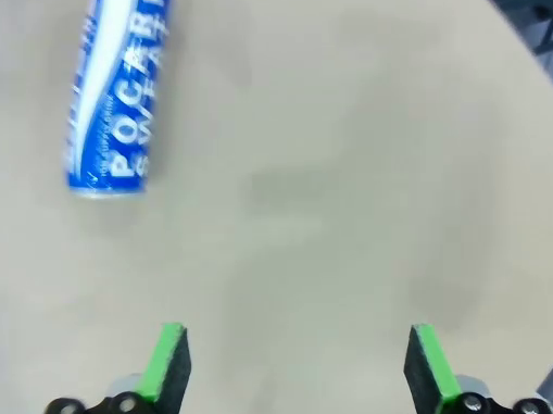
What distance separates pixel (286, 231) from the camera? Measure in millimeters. 283 mm
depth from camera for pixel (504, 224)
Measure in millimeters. 316 mm
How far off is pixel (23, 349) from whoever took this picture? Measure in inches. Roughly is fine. 10 in
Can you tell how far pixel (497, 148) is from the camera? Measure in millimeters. 301 mm
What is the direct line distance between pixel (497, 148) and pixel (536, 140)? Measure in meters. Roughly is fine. 0.05 m
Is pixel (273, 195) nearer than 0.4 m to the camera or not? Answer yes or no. yes
